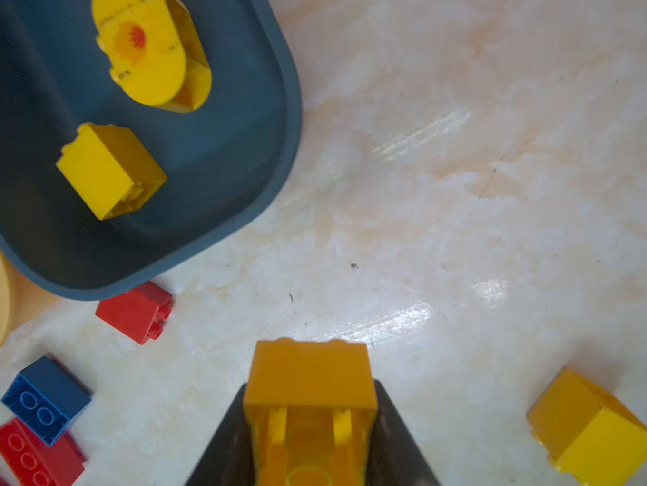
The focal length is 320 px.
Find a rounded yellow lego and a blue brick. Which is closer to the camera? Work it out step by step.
Rounded yellow lego: at (150, 43), depth ≈ 15.8 cm
Blue brick: at (45, 397), depth ≈ 22.2 cm
Depths: 15.8 < 22.2
Closer: rounded yellow lego
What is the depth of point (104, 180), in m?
0.174
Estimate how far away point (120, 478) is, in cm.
25.6
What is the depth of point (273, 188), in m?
0.129
